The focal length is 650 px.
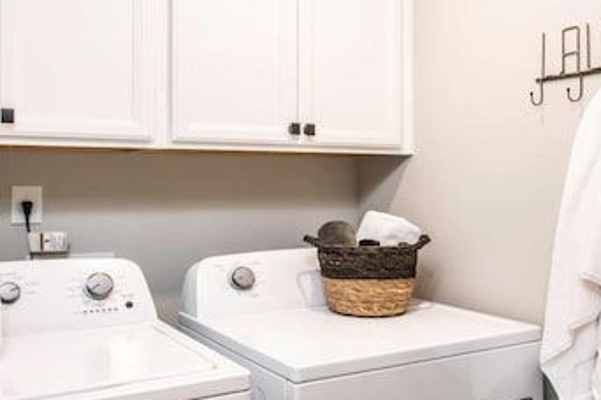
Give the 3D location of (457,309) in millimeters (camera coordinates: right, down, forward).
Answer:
(500, 347, 2048)

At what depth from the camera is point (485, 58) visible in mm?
1981

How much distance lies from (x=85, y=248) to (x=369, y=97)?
105cm

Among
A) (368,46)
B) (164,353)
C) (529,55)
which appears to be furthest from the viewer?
(368,46)

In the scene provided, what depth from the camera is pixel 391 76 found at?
7.39ft

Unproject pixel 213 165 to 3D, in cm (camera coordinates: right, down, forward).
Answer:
(-30, -12, 232)

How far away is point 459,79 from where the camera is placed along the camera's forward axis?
2.08m

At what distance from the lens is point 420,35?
2243 mm

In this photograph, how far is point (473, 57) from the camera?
2.03m

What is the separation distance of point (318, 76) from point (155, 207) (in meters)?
0.70

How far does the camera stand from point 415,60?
7.45 ft

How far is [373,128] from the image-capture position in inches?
87.4

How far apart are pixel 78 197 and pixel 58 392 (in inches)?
36.8

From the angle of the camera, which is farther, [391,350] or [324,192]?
[324,192]

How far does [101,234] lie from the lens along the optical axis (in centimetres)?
213

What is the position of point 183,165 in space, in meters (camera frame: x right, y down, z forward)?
(-0.40, -0.12, 2.26)

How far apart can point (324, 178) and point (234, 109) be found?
0.69 m

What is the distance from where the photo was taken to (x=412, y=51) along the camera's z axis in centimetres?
228

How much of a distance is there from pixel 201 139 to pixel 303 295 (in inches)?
23.7

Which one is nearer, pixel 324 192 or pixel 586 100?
pixel 586 100

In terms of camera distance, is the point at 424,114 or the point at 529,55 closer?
the point at 529,55

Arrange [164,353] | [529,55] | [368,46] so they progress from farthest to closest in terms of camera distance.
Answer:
[368,46], [529,55], [164,353]

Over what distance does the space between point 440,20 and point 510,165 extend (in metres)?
0.59
